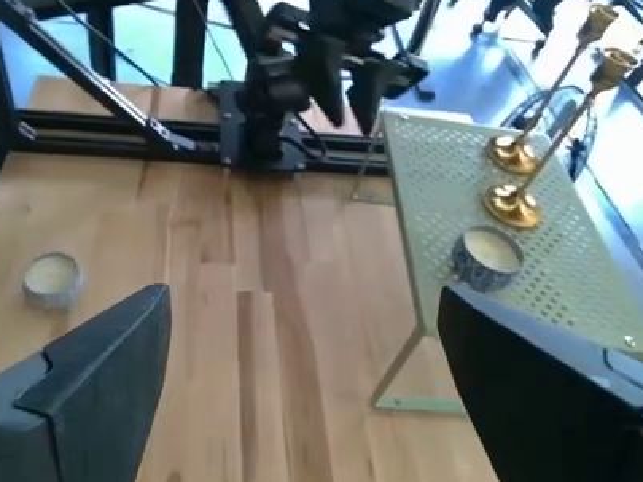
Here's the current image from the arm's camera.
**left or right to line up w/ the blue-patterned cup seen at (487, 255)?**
right

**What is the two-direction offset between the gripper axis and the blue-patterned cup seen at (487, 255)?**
right 19.7 cm; down 14.9 cm

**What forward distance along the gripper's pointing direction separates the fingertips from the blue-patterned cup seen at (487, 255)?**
34.6 cm

